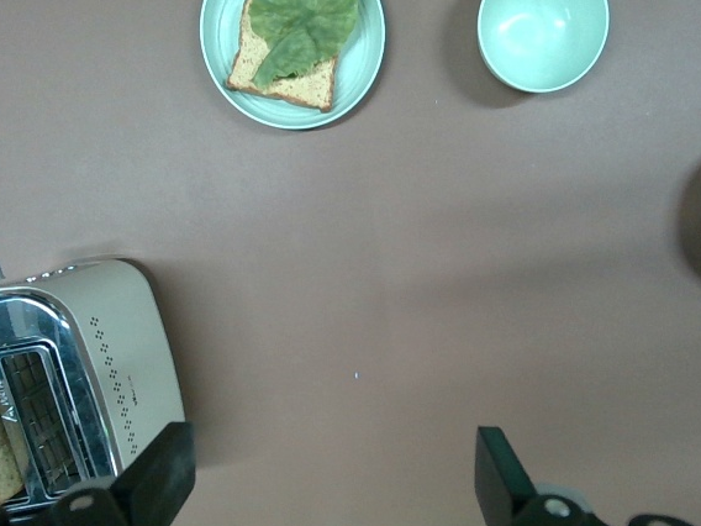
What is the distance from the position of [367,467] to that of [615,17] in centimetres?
61.8

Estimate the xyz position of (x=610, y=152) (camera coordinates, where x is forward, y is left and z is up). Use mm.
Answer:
(553, -306, 130)

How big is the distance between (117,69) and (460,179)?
16.21 inches

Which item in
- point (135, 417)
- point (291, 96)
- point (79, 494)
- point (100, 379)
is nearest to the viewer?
point (79, 494)

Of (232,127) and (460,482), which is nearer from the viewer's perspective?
(232,127)

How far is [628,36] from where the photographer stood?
533 millimetres

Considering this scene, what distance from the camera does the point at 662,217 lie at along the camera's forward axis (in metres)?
0.564

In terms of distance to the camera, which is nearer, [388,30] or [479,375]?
[388,30]

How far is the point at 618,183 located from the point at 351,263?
33.4 centimetres

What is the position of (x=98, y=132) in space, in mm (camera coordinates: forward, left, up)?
(562, 292, 150)

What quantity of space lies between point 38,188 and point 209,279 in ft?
0.736

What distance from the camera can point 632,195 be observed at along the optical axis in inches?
22.07

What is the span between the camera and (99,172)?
0.569 metres

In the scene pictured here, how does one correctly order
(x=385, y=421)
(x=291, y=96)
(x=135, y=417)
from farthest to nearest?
(x=385, y=421) → (x=291, y=96) → (x=135, y=417)

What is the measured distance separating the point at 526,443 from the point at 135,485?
1.971ft

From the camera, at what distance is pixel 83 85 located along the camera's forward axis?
553 mm

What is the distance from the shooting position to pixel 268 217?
57.4 cm

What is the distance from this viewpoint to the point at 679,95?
1.775ft

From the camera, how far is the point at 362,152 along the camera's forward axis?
55.9 cm

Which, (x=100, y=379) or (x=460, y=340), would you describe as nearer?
(x=100, y=379)

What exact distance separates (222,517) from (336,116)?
54.0 cm

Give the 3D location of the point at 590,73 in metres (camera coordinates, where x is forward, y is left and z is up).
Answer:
(0.540, -0.275, 0.217)

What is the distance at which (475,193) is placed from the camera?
56.4 centimetres
